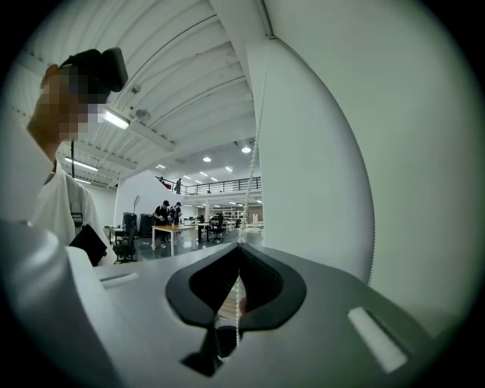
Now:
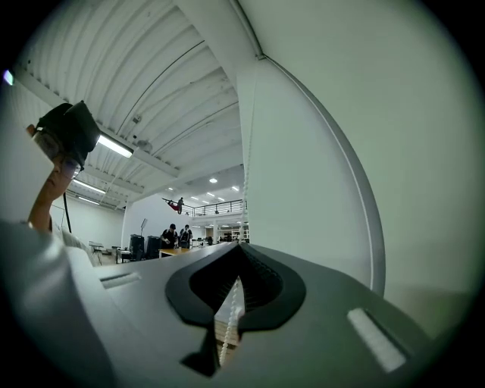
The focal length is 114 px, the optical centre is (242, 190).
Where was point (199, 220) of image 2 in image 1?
[191, 199]
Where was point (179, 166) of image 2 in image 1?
[175, 140]
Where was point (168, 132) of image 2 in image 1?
[167, 103]
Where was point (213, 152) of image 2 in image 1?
[211, 127]
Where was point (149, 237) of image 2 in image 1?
[142, 215]
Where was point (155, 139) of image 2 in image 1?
[153, 110]
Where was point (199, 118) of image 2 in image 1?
[200, 90]
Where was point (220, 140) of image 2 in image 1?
[219, 115]
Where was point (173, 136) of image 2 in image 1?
[172, 108]
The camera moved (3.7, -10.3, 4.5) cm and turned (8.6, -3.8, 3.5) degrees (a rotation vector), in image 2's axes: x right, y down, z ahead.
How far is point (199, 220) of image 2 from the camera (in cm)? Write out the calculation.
Match in image 1: (191, 199)
Lens distortion: small
Without the rotation = (191, 199) rotated by (-8.6, 3.8, -3.5) degrees = (200, 219)
Parallax in x = 200 − 199 = 1 px, too small to triangulate
Depth by eye ≈ 441.9 cm
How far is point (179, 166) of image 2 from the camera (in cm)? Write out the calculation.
Match in image 1: (175, 140)
Lens distortion: too large to triangulate
Depth by eye ≈ 203.6 cm
